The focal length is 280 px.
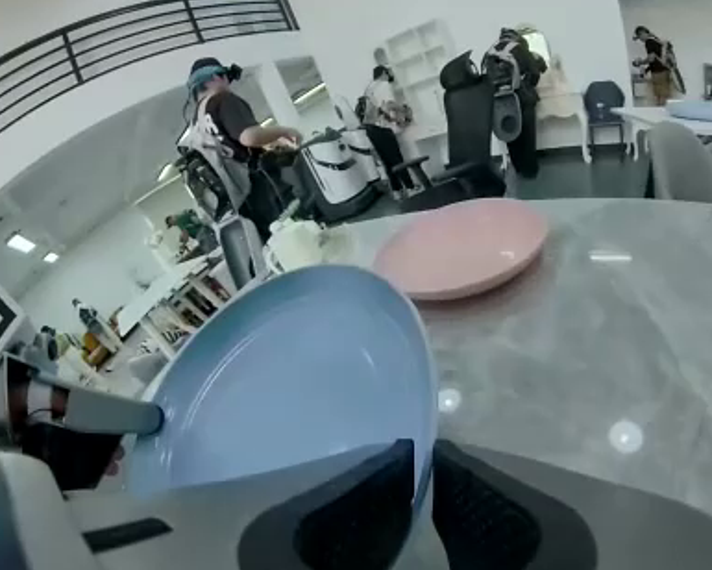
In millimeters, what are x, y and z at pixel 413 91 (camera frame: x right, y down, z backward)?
(622, -2504, -3199)

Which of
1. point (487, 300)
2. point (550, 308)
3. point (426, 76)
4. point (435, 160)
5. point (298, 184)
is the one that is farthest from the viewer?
point (435, 160)

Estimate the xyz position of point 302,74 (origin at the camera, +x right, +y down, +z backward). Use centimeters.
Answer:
(-107.8, -361.6, -439.4)

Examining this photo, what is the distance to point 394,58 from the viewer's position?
10.017 feet

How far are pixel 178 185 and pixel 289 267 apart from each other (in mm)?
7268

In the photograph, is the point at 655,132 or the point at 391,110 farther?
the point at 391,110

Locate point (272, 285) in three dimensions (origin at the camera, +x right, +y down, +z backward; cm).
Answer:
(-6.0, 0.0, -20.3)

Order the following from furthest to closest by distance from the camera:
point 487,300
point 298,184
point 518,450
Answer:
point 298,184
point 487,300
point 518,450

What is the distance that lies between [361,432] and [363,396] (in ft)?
0.059

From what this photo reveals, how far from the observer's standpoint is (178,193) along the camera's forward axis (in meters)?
6.165

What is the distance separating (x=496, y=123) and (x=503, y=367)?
2772mm

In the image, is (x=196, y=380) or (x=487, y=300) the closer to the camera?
(x=196, y=380)

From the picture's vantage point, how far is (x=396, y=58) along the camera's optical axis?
119.67 inches

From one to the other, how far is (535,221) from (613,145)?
342.4cm

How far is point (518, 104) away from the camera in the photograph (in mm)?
2001

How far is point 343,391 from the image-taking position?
148mm

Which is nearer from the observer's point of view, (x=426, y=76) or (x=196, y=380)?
(x=196, y=380)

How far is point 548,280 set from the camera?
0.262 m

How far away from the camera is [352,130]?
3547 millimetres

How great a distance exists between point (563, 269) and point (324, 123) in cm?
570.8

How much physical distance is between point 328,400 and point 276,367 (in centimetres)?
4.9

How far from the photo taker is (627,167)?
1803 millimetres

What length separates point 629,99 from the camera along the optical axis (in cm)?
176.3
